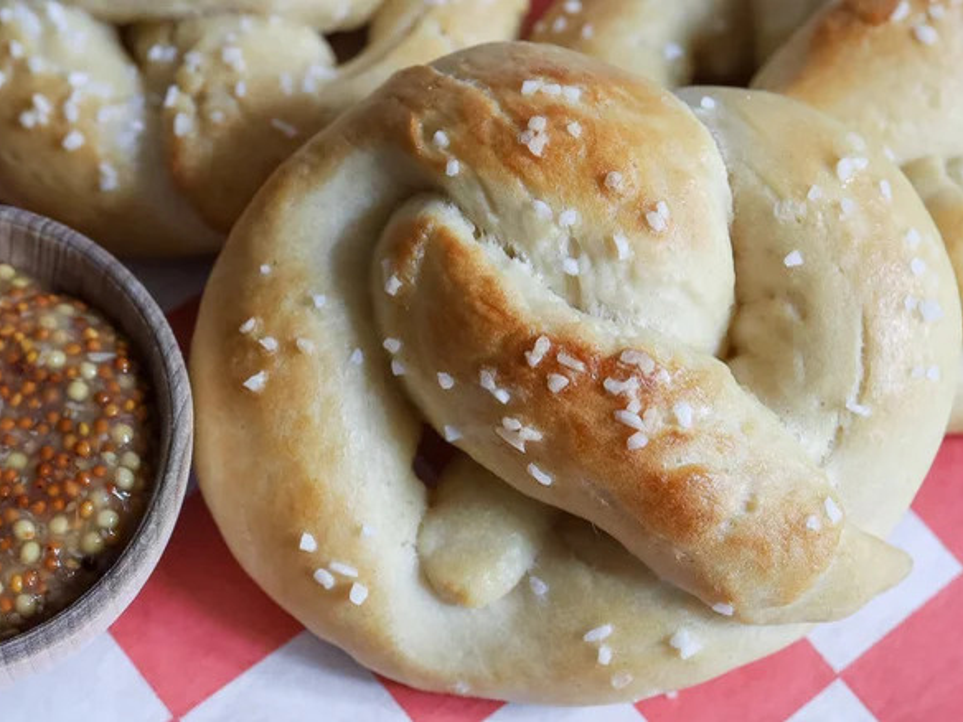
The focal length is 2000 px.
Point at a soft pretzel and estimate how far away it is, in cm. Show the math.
Pixel: (569, 379)
Opposite edges: (200, 406), (958, 346)
Apparent size = √((958 − 200)² + (406 − 346)²) = 760 px
Real size ≈ 11.5 cm
Depth = focal length × real size / apparent size = 2000 × 11.5 / 760 = 30.3 cm
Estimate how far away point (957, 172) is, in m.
0.333
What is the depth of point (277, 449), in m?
0.307
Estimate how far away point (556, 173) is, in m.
0.294
